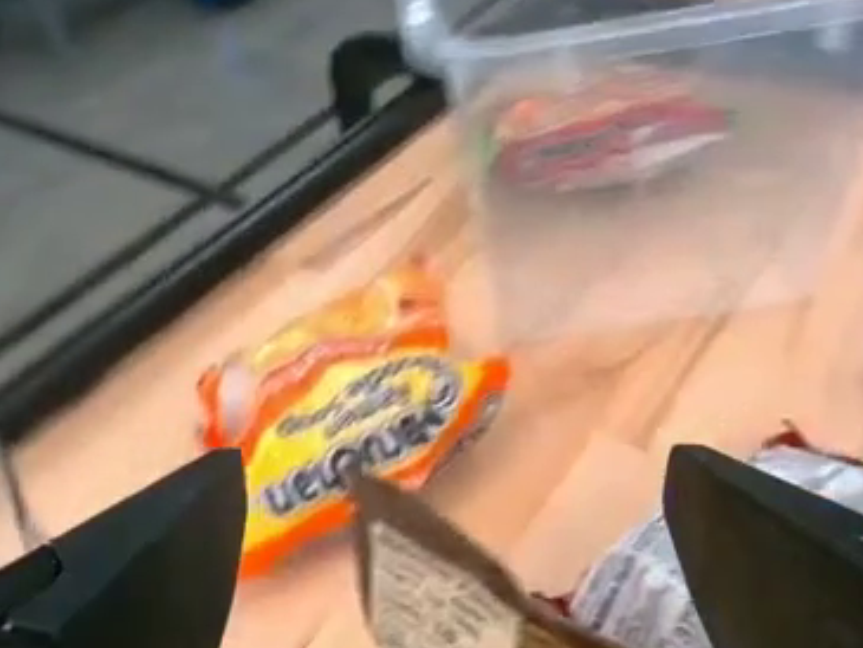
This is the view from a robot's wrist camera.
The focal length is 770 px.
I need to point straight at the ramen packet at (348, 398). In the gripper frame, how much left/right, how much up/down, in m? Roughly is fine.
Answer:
left: 0.03, down: 0.06
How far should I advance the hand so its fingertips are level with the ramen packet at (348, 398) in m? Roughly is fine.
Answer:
0.17
